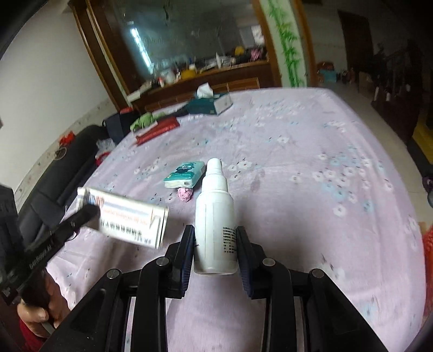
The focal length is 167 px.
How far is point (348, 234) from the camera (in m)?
0.15
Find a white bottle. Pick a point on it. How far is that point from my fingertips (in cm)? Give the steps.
Where the fingertips would meet: pixel (214, 233), depth ≈ 12.9 cm
White bottle: pixel (215, 214), depth ≈ 11.0 cm
Ahead = object depth - fingertip depth = 11.0 - 12.9 = -1.9 cm
Right of the fingertips ≈ 0.0 cm
Down from the fingertips ≈ -1.8 cm
Distance = √(ahead² + right² + down²) = √((-1.9)² + 0.0² + (-1.8)²) = 2.6 cm
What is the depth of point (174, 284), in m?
0.06
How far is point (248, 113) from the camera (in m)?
0.46
